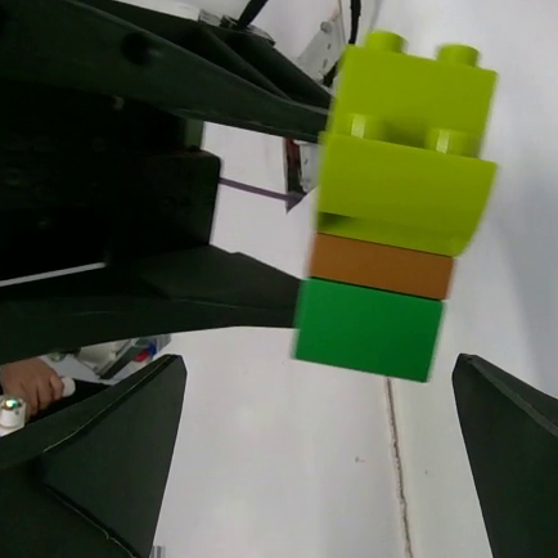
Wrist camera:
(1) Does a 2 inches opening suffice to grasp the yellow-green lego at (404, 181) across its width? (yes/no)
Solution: yes
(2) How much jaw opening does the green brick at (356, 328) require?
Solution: roughly 0.7 inches
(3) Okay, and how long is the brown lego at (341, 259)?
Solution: roughly 1.2 inches
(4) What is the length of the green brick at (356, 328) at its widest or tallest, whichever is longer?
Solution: roughly 1.2 inches
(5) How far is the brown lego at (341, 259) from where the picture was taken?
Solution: roughly 4.3 inches
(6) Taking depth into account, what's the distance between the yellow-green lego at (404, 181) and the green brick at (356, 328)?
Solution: roughly 1.3 inches
